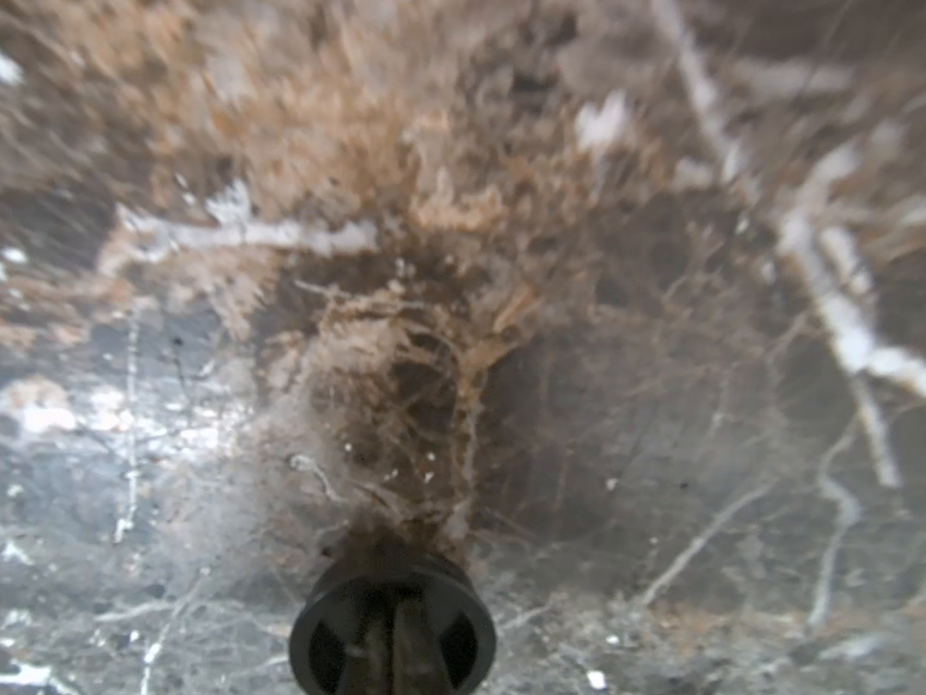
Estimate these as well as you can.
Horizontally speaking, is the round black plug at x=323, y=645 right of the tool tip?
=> nope
